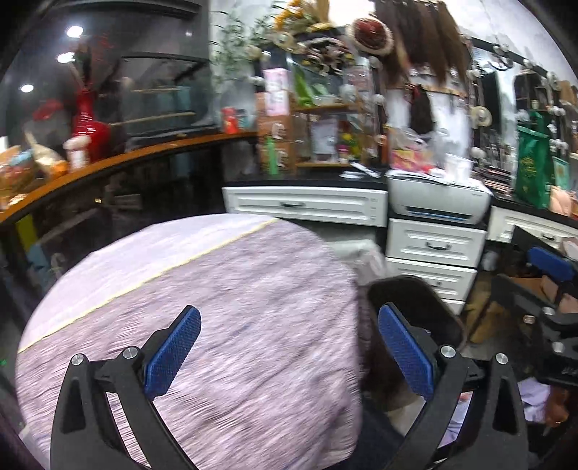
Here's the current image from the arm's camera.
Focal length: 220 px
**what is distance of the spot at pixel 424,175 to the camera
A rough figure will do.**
Approx. 66 centimeters.

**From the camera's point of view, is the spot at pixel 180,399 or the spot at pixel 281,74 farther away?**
The spot at pixel 281,74.

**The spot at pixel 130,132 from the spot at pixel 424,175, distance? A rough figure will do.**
Approx. 118 centimeters.

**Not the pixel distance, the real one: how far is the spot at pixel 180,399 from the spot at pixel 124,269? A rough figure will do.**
Approx. 40 centimeters.

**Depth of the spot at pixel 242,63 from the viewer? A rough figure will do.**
Approx. 108 centimeters.

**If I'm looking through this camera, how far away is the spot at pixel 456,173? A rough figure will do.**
Approx. 60 centimeters.

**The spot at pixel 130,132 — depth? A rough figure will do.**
Approx. 67 centimeters.

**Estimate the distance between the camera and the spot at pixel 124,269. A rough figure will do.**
Approx. 42 centimeters.

